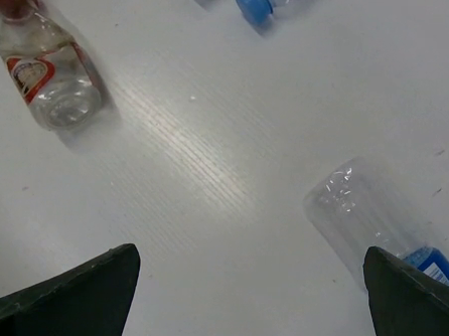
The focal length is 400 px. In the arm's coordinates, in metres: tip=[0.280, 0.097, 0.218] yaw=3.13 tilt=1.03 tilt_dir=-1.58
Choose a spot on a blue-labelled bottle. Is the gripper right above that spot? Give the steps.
Blue-labelled bottle: at (376, 221)
Going straight down, the gripper lands at: (262, 261)
Gap right in the image ≈ 0.102 m
Gap up in the image ≈ 0.036 m
Image right, in the arm's axes = (cos(yaw), sin(yaw)) = (cos(3.13), sin(3.13)) = (-1.000, 0.012)
Image up, in the arm's axes = (-sin(yaw), cos(yaw)) = (-0.012, -1.000)
Move = gap right × image right + gap up × image up = 0.102 × (-1.000, 0.012) + 0.036 × (-0.012, -1.000) = (-0.102, -0.035) m
New position = tip + move = (0.280, 0.097) + (-0.102, -0.035) = (0.178, 0.062) m
Length of the move = √((-0.102)² + (-0.035)²) = 0.108 m
Lined up (within 0.02 m)? 0.108 ≥ 0.02, so no
